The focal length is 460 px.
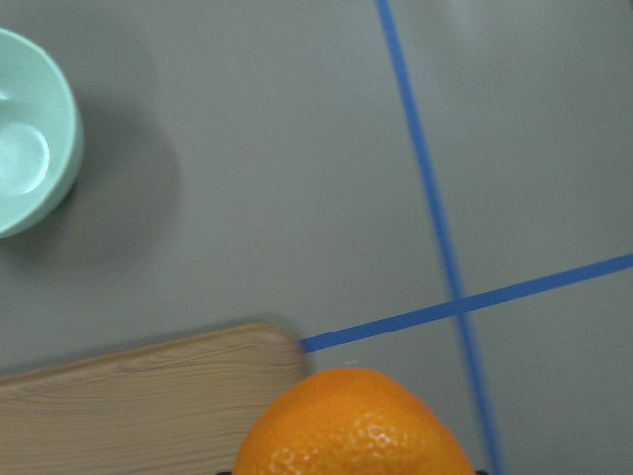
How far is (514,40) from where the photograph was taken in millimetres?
356

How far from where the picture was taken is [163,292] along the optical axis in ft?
1.02

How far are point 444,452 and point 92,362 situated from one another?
9.11 inches

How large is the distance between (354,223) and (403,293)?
0.196ft

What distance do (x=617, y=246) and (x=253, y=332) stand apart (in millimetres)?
270

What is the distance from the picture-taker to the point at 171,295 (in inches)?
12.21

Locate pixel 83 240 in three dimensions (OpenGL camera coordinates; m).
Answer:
(-0.158, 0.000, -0.312)

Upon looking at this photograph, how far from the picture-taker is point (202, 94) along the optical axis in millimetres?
334

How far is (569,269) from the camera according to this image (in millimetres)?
331

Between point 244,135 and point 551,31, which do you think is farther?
point 551,31

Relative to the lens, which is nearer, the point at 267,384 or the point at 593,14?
the point at 267,384

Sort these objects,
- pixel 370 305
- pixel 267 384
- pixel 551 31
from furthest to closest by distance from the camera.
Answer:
pixel 551 31
pixel 370 305
pixel 267 384

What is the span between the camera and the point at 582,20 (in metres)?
0.36

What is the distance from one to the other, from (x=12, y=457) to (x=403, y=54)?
0.38 meters

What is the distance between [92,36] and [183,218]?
0.15 metres

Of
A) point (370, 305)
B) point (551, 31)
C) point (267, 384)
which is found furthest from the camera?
point (551, 31)

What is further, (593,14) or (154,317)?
(593,14)

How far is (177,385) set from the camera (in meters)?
0.29

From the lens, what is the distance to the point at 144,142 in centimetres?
32.5

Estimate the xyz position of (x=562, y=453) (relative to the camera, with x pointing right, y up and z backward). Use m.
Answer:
(0.167, -0.145, -0.311)

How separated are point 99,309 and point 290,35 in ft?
0.78

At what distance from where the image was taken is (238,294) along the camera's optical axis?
1.027 ft

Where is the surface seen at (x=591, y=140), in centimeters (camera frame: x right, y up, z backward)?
(20.8, 7.6, -34.7)
